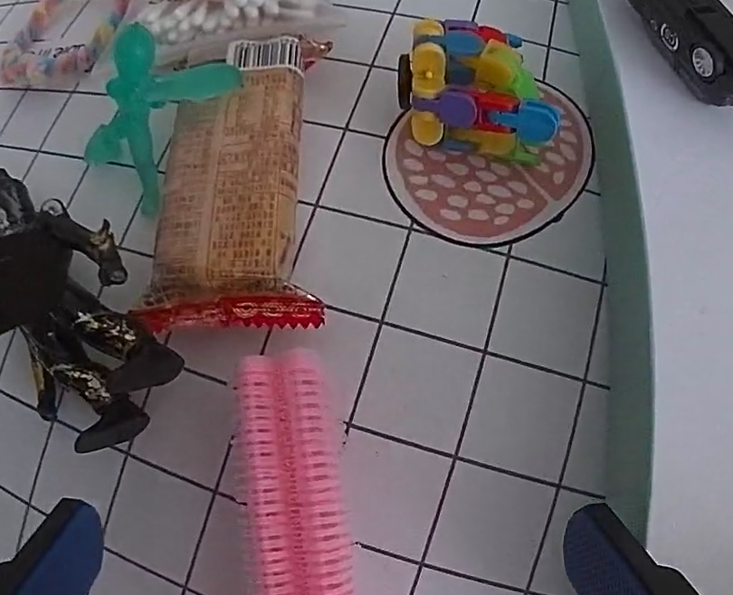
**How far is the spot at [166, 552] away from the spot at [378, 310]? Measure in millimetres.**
Roughly 90 mm.

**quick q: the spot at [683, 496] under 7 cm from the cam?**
No.

